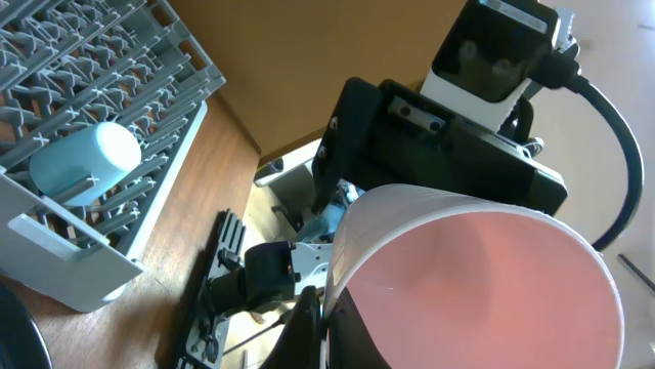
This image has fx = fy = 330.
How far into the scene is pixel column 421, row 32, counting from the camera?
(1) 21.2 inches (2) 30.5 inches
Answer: (2)
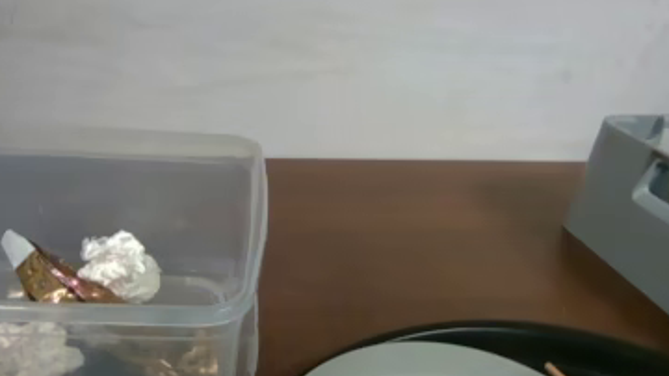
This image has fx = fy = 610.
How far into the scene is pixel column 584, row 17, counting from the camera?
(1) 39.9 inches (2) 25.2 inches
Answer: (2)
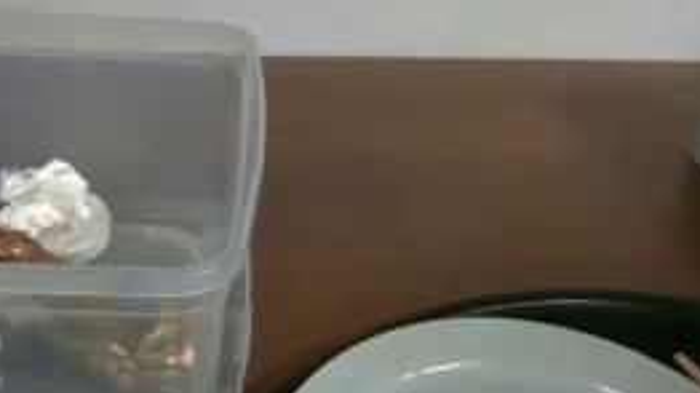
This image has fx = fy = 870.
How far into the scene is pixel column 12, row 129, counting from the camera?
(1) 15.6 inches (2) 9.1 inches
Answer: (1)
